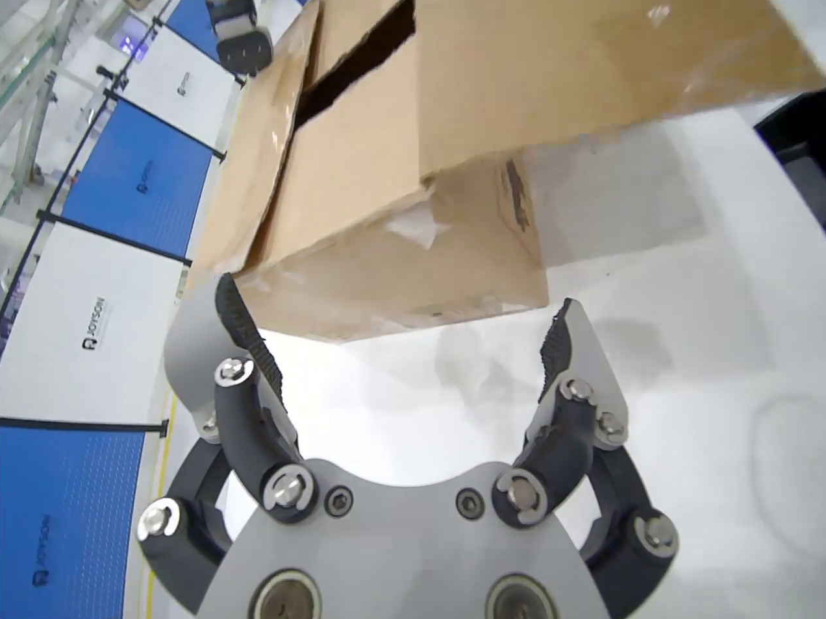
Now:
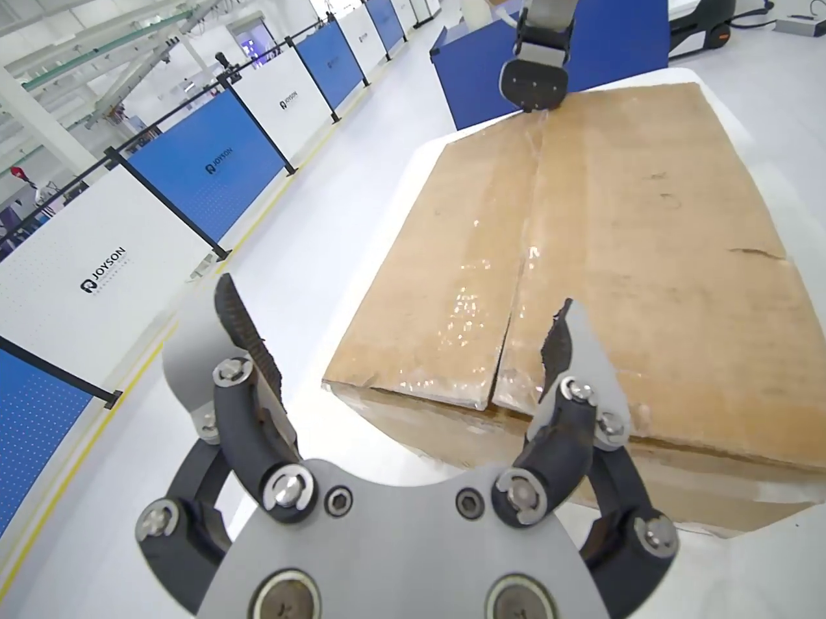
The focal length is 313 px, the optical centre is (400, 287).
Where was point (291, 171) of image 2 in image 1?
[222, 157]
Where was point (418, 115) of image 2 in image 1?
hidden
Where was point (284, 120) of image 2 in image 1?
[189, 107]
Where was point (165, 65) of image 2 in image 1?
[55, 104]
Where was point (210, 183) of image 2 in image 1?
[149, 201]
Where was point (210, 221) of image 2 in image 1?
[167, 239]
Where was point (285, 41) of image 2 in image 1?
[154, 23]
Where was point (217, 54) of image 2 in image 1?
[98, 69]
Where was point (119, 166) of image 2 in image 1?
[57, 224]
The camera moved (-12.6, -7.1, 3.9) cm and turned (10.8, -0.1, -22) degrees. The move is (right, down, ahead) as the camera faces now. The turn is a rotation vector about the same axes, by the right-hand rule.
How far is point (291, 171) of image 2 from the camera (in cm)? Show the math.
Same point in image 1: (222, 157)
Lens distortion: small
Corrected for the turn = (222, 157) rotated by (-10.8, 0.1, 22) degrees = (282, 169)
Parallax in x = 282 - 291 = -9 px, too small to triangulate
Depth ≈ 372.0 cm
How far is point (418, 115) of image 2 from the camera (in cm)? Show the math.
Same point in image 1: hidden, so can't triangulate
Depth ≈ 323.7 cm
